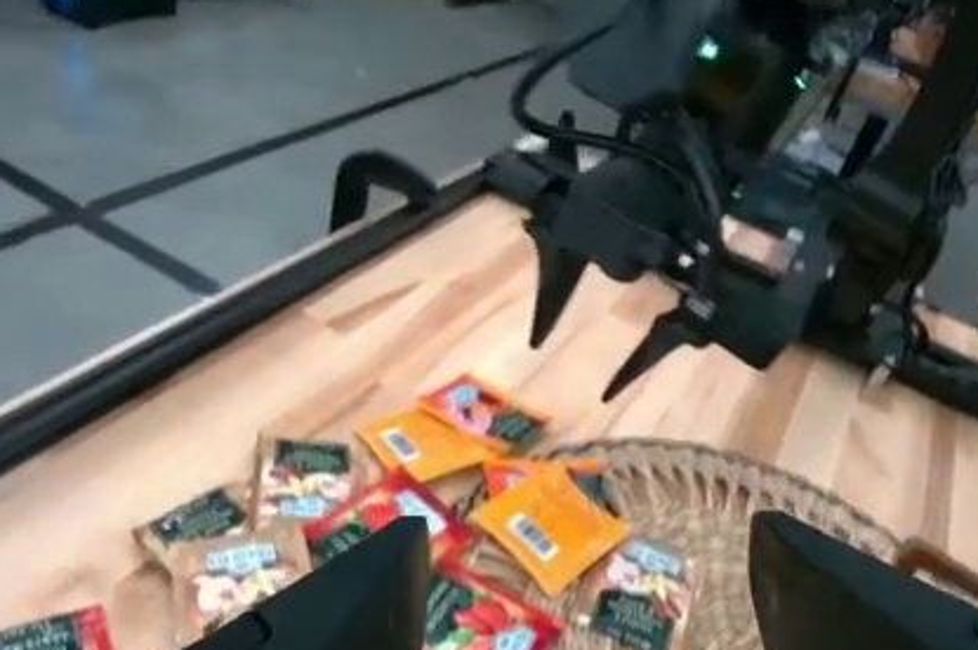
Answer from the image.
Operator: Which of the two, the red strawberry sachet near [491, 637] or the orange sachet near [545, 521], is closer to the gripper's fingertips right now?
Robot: red strawberry sachet
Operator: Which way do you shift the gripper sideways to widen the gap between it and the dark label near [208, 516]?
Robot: right
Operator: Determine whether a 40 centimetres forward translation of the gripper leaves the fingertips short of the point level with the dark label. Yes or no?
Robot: no
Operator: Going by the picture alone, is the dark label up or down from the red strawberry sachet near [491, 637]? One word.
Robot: up
